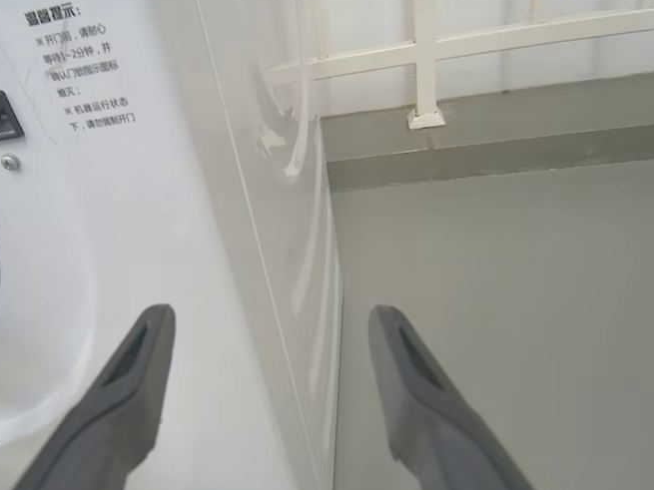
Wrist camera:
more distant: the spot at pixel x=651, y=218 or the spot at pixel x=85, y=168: The spot at pixel x=651, y=218.
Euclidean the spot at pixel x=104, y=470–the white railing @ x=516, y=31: 99.9cm.
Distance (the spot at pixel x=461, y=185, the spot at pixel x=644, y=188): 29.2cm.
